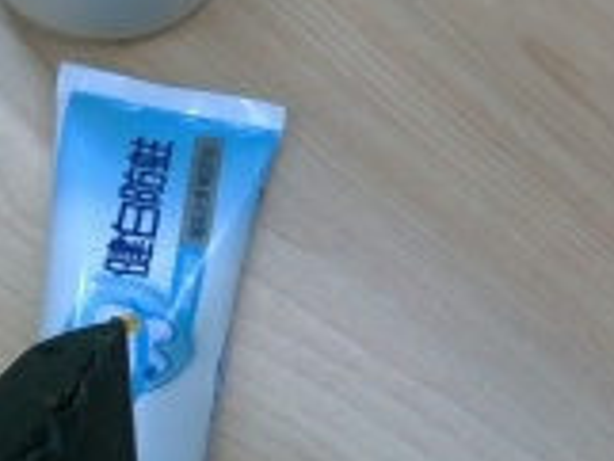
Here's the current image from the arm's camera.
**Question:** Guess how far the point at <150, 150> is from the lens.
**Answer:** About 8.4in.

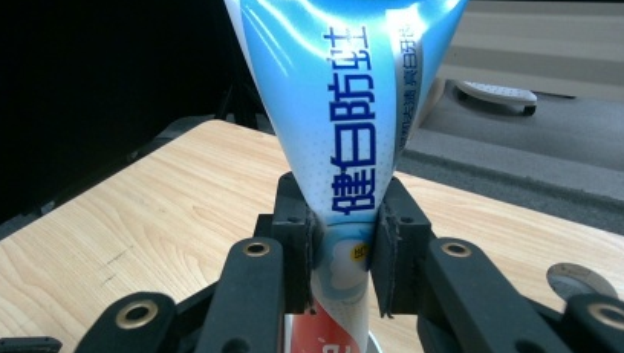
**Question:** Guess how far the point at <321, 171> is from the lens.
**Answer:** About 3.0in.

